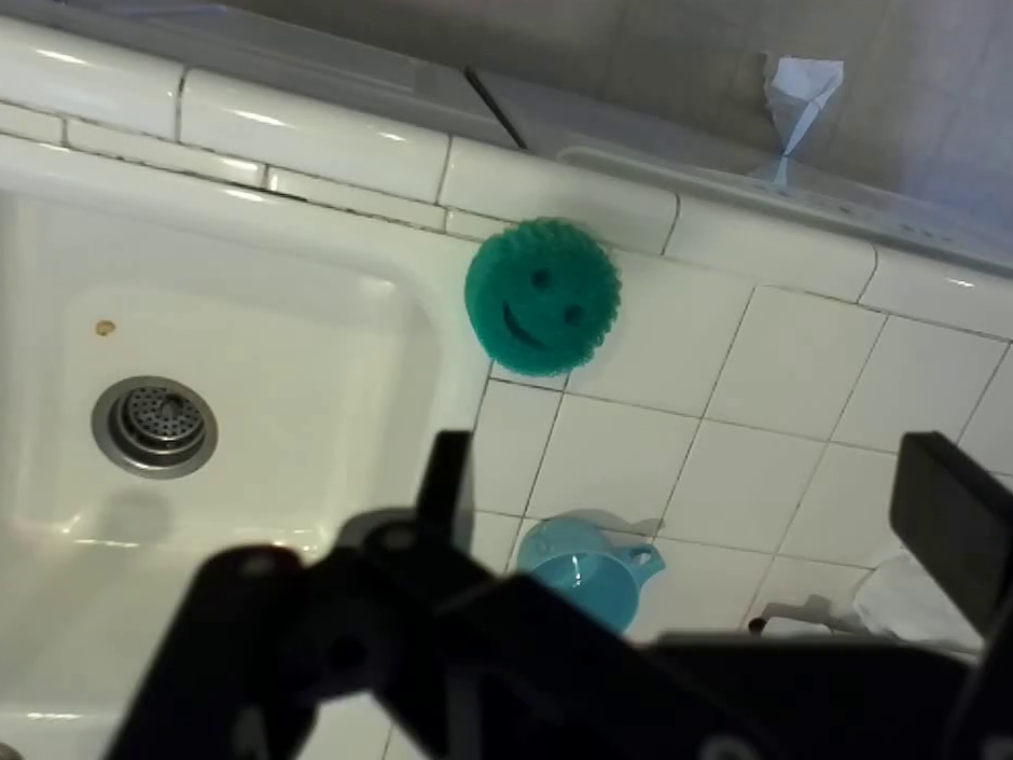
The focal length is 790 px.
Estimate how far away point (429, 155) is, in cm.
49.2
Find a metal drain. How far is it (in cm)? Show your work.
Position in the image: (151, 416)
Opposite edges: (93, 427), (216, 427)
Size in the image = 216 - 93 = 123 px
Actual size: about 11.1 cm
Distance = focal length * actual size / size in the image = 790 * 11.1 / 123 = 71.3 cm
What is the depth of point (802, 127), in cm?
128.6
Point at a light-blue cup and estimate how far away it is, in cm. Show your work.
Position in the image: (596, 572)
Opposite edges: (532, 530), (639, 592)
Size in the image = sqrt((639 - 532)^2 + (592 - 530)^2) = 124 px
Actual size: about 9.3 cm
Distance = focal length * actual size / size in the image = 790 * 9.3 / 124 = 59.3 cm
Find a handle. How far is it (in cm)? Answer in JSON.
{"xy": [644, 562], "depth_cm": 57.9}
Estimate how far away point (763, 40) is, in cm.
120.9
